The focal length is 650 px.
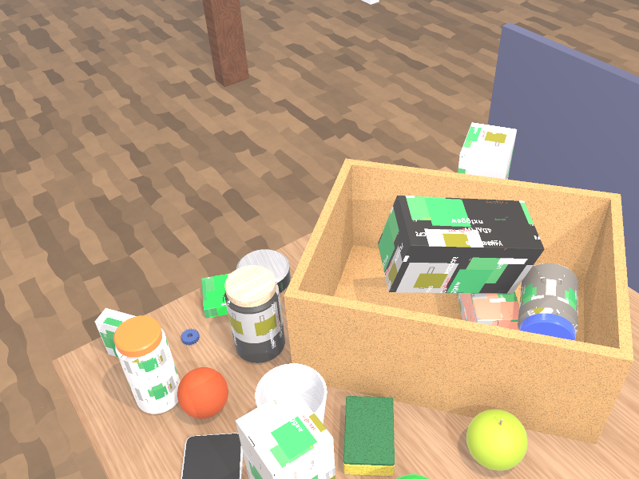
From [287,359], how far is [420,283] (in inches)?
9.10

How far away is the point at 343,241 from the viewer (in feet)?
3.374

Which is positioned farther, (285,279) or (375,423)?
(285,279)

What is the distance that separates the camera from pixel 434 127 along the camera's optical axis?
8.588ft

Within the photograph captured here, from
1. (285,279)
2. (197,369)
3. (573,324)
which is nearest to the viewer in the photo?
(573,324)

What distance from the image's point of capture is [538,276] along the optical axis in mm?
842

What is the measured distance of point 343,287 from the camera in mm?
1034

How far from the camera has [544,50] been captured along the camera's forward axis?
110.6 centimetres

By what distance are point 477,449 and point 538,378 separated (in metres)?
0.111

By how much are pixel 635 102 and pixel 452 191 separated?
322 mm

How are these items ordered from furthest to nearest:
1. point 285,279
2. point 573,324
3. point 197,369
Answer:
point 285,279, point 197,369, point 573,324

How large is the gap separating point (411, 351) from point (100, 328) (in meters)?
0.439

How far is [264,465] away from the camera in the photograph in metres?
0.600

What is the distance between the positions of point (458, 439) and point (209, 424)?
32.5cm

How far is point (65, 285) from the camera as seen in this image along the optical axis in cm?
204.0

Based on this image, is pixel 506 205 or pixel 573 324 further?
pixel 506 205

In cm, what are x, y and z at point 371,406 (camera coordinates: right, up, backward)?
(6.6, -21.5, -83.6)

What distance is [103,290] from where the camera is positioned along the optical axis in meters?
2.014

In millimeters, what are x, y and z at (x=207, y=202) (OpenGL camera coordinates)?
(-401, 133, -2321)

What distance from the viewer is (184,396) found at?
833 millimetres

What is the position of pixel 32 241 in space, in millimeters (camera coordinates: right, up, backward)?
(-975, -7, -2205)

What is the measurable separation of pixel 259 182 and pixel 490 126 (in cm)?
144.9
